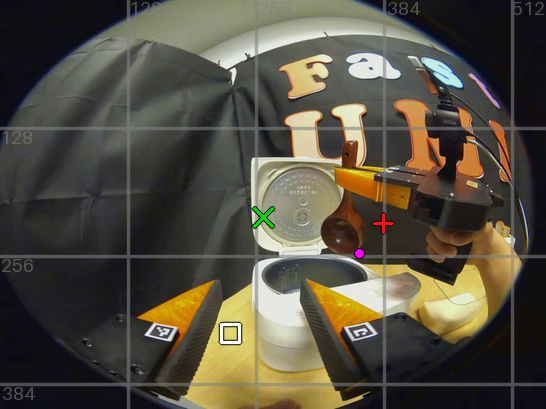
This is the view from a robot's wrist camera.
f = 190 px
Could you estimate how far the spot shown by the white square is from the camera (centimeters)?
31.5

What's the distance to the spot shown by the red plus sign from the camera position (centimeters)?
58.7

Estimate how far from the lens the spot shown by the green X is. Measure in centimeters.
42.7

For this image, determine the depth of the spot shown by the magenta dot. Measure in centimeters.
66.0

